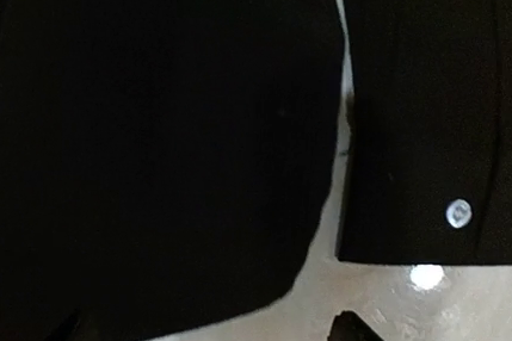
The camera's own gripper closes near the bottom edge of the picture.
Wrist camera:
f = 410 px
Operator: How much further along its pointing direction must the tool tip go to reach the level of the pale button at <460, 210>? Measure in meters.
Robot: 0.059
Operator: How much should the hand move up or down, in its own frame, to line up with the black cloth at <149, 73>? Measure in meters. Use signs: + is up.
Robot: 0.038
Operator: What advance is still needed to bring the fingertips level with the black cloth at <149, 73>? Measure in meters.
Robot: 0.095
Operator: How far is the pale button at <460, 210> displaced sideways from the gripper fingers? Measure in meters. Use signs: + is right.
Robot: 0.106
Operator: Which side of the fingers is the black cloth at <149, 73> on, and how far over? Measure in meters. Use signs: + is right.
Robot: -0.026
